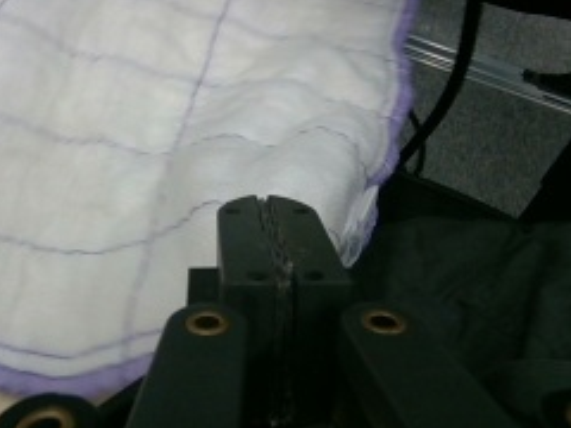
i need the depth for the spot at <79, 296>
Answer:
6.1 in
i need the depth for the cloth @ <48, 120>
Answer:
7.2 in
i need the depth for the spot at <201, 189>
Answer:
7.0 in
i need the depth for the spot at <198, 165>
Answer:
7.2 in
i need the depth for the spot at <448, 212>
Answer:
15.9 in
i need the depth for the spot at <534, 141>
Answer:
43.4 in
